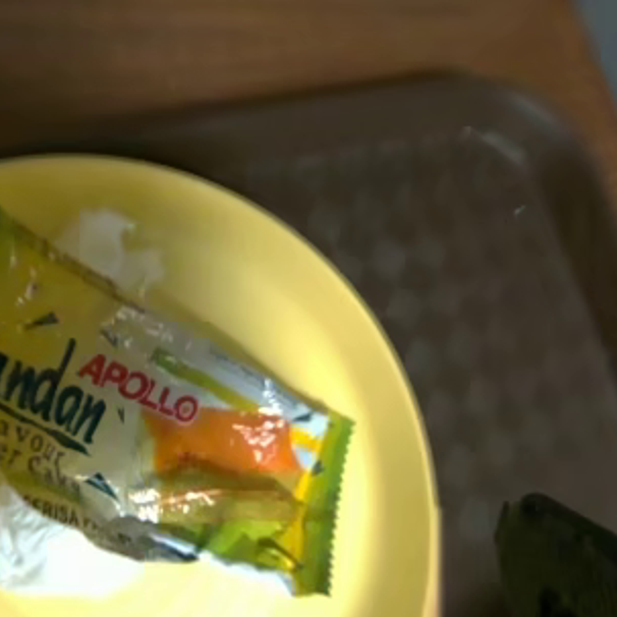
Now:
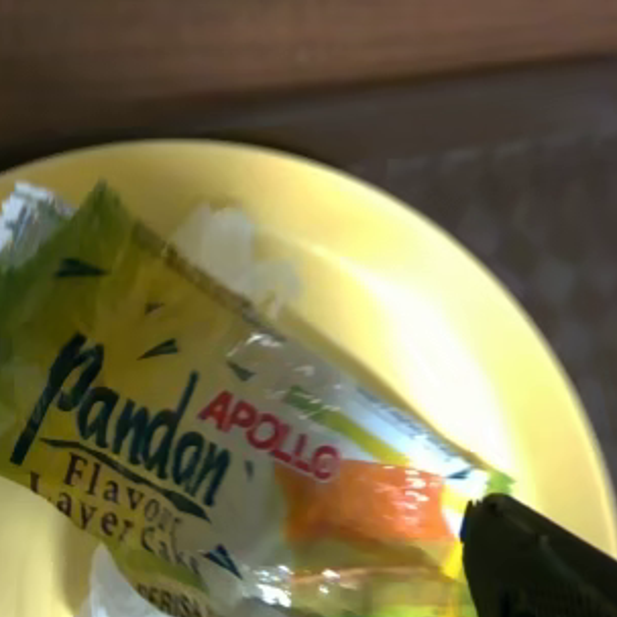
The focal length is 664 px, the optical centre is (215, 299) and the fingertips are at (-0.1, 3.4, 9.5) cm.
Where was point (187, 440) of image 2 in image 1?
[67, 392]
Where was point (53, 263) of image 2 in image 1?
out of view
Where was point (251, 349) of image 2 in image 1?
[119, 320]
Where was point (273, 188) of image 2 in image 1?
[142, 192]
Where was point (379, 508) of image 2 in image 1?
[234, 444]
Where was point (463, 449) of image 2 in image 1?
[305, 395]
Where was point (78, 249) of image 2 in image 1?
out of view
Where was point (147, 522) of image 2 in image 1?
[34, 452]
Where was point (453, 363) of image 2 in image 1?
[297, 328]
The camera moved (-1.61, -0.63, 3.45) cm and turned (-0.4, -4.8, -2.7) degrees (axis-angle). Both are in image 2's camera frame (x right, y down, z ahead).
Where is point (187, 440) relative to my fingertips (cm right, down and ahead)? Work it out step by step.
Match in image 1: (67, 392)
Lens distortion: small
Corrected for the turn = (67, 392) rotated by (0.4, 4.8, 2.7) degrees = (121, 380)
Shift in x = 121 − 187 = -66 px
Pixels from centre = 121 − 215 = -94 px
Depth = (focal length × move right − pixels from centre × move ahead) / shift = (664 × (-1.61) − (-94) × 3.45) / (-66) = (-1069.04 − (-324.3)) / (-66) = -744.74 / (-66) = 11.3 cm
Right of the camera = (x − centre x) × depth / focal length = (187 − 215) × 11.3 / 664 = -0.5 cm
Down from the camera = (y − centre y) × depth / focal length = (440 − 299) × 11.3 / 664 = 2.4 cm
From the fingertips = (right, down, depth) − fingertips = (-0.5, 2.4, 11.3) − (-0.1, 3.4, 9.5) = (-0.4, -1.0, 1.8) cm
Between the fingers? no
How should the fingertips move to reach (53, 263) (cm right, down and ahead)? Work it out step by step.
Match in image 1: out of view, so can't triangulate
Depth by eye ≈ 9.7 cm
Right of the camera = (x − centre x) × depth / focal length = (53 − 215) × 9.7 / 664 = -2.4 cm
Down from the camera = (y − centre y) × depth / focal length = (263 − 299) × 9.7 / 664 = -0.5 cm
From the fingertips = (right, down, depth) − fingertips = (-2.4, -0.5, 9.7) − (-0.1, 3.4, 9.5) = (-2.3, -3.9, 0.2) cm
Between the fingers? no
